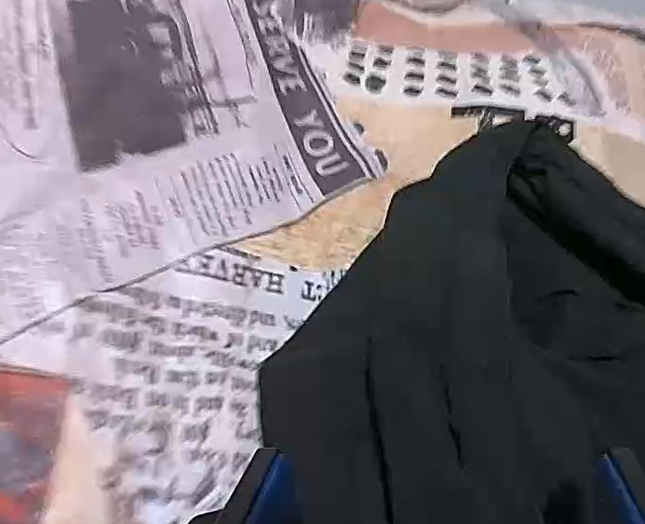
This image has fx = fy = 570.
1. How much further from the camera does pixel (x=295, y=83) appear to be than pixel (x=96, y=237)? A rough figure will do.
3 inches
2. How far does pixel (x=194, y=382) lie from the point of view of this shot? A rough figure will do.
8 inches
3. Next, the distance between pixel (x=96, y=237) and pixel (x=64, y=454). A rough figure will do.
3 inches
